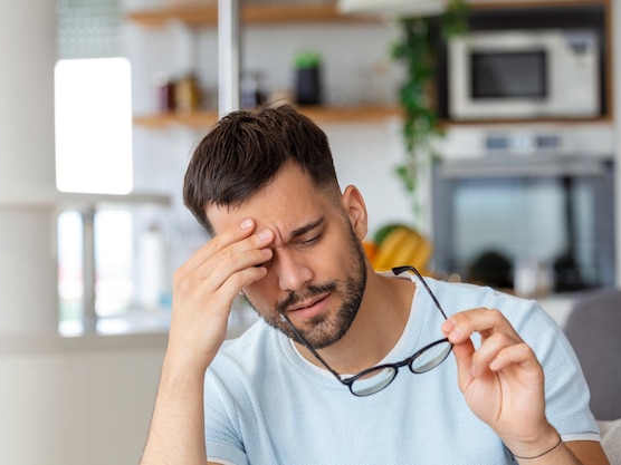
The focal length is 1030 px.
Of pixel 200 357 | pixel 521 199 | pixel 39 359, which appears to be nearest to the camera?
pixel 200 357

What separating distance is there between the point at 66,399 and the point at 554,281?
292cm

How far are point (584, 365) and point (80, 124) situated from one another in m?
3.67

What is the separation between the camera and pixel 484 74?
461cm

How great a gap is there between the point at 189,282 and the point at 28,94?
785 millimetres

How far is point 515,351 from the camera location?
1232 mm

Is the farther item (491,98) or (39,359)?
(491,98)

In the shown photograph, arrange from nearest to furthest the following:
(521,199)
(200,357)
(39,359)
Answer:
(200,357) → (39,359) → (521,199)

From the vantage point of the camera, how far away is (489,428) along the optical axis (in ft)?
4.83

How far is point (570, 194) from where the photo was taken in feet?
14.9

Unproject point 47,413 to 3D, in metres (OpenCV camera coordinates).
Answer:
(-0.52, 0.35, 2.02)

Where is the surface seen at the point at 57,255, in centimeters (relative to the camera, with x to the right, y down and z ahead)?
(-52, 5, 214)

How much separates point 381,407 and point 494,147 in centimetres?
324

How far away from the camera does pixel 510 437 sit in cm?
129

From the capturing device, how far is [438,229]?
4.57 metres

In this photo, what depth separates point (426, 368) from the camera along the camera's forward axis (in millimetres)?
1382

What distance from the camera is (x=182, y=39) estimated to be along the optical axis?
507 centimetres

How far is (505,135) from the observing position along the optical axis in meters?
4.59

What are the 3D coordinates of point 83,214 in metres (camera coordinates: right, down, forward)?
(-0.49, -0.04, 2.24)

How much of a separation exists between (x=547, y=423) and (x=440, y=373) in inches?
9.9

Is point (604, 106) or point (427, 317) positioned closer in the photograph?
point (427, 317)

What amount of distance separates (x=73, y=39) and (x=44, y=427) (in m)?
3.48

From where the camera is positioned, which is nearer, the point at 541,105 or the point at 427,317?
the point at 427,317
